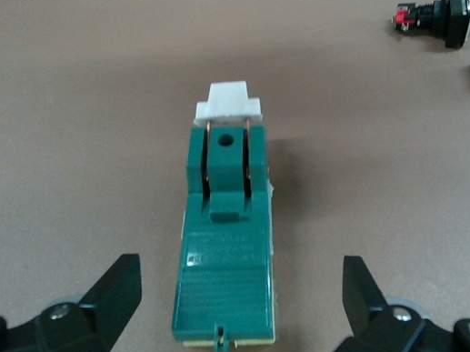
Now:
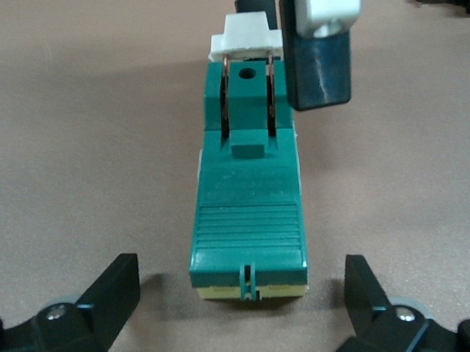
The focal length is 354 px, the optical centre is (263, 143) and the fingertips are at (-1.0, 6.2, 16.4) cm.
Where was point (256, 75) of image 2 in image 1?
[234, 141]
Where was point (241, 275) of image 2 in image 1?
[215, 335]
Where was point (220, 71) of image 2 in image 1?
[202, 137]
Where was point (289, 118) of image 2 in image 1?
[263, 182]
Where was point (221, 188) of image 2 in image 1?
[200, 252]
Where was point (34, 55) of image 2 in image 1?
[35, 97]
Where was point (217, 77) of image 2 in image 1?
[200, 144]
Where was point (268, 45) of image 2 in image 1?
[246, 113]
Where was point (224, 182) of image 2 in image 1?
[203, 245]
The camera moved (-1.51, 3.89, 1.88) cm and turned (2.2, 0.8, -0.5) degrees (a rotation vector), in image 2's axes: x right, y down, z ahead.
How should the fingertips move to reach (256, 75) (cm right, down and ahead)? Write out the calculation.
In image 1: (234, 141)
Lens distortion: small
Corrected for the turn = (234, 141) rotated by (-2.2, -0.8, 0.5) degrees = (229, 154)
Parallax in y = 154 − 75 = 79 px
Pixels from centre = 154 − 143 = 11 px
Depth = (focal length × move down − pixels from centre × move ahead) ÷ parallax = (354 × 3.89 − 11 × 1.88) ÷ 79 = (1377.06 − 20.68) ÷ 79 = 1356.38 ÷ 79 = 17.2 cm
Right of the camera = (x − centre x) × depth ÷ focal length = (256 − 263) × 17.2 ÷ 354 = -0.3 cm
Down from the camera = (y − centre y) × depth ÷ focal length = (75 − 143) × 17.2 ÷ 354 = -3.3 cm
From the fingertips = (right, down, depth) − fingertips = (-0.3, -3.3, 17.2) − (-1.0, 6.2, 16.4) = (0.7, -9.5, 0.8) cm
If I closed now, would that point be between the fingertips? no
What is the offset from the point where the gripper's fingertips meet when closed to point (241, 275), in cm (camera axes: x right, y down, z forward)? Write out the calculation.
In image 1: (215, 335)
Lens distortion: small
Corrected for the turn = (215, 335) rotated by (-2.2, -0.8, 0.5) degrees = (207, 353)
Parallax in y = 353 − 275 = 78 px
Pixels from centre = 353 − 143 = 210 px
Depth = (focal length × move down − pixels from centre × move ahead) ÷ parallax = (354 × 3.89 − 210 × 1.88) ÷ 78 = (1377.06 − 394.8) ÷ 78 = 982.26 ÷ 78 = 12.6 cm
Right of the camera = (x − centre x) × depth ÷ focal length = (241 − 263) × 12.6 ÷ 354 = -0.8 cm
Down from the camera = (y − centre y) × depth ÷ focal length = (275 − 143) × 12.6 ÷ 354 = 4.7 cm
From the fingertips = (right, down, depth) − fingertips = (-0.8, 4.7, 12.6) − (-1.0, 6.2, 16.4) = (0.2, -1.5, -3.8) cm
If I closed now, would that point be between the fingertips? maybe
